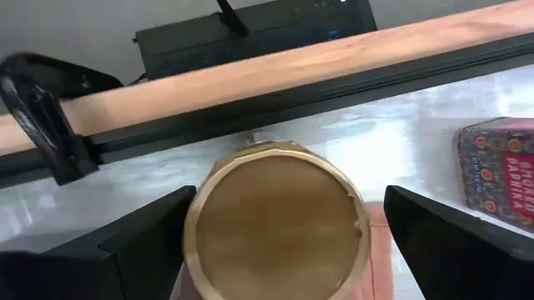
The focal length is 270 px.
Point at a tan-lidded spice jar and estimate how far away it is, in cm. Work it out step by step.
Position in the image: (275, 220)
Opposite edges: (185, 220), (368, 220)
Apparent size = 368 - 185 = 183 px
Real size ≈ 5.6 cm
Depth = focal length × real size / apparent size = 270 × 5.6 / 183 = 8.3 cm
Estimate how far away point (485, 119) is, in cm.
19.6
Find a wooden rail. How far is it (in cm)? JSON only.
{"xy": [251, 76], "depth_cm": 17.7}
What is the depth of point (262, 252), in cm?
8.4
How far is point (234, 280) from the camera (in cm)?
8.4
